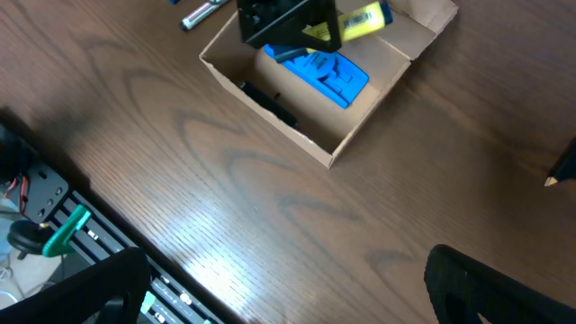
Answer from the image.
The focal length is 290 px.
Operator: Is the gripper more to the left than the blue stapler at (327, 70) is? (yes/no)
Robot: Yes
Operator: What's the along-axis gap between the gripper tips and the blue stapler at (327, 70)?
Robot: 32.8 cm
